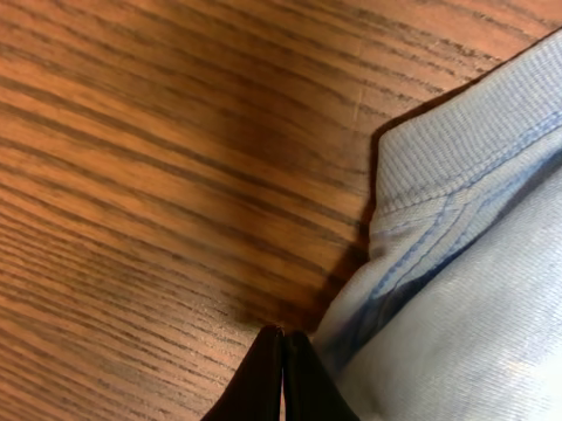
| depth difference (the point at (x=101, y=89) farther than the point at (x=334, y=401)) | 3.6 cm |
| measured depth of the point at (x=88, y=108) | 9.7 cm |
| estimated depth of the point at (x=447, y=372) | 9.8 cm |
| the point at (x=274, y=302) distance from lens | 10.2 cm |
